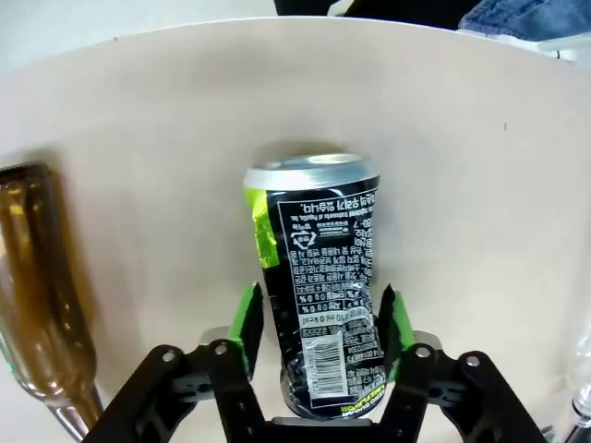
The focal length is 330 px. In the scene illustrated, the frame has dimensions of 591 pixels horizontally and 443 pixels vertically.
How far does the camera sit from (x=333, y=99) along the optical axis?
0.145 metres

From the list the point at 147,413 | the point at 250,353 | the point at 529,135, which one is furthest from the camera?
the point at 529,135

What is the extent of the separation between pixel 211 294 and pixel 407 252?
0.105 meters

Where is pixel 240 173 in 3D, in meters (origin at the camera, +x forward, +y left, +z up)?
(0.145, 0.021, 0.025)

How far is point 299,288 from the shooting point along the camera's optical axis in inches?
4.99

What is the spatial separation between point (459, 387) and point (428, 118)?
0.129 m

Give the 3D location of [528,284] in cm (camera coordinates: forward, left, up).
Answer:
(20.8, -18.4, -4.3)

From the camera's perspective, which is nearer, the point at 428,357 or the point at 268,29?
the point at 428,357

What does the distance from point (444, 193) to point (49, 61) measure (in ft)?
0.696

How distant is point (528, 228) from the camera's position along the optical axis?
0.635ft

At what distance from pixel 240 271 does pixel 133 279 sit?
52 mm

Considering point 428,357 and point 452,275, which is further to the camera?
point 452,275

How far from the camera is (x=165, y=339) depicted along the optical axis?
0.158 m

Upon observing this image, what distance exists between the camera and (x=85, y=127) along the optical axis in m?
0.125

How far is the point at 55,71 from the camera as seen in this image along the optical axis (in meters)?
0.114

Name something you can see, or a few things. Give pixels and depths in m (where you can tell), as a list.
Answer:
- black can (319,276): 0.126 m
- brown bottle (37,296)

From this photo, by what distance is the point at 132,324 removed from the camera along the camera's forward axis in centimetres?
15.2

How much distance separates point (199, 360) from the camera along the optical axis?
9.7 cm
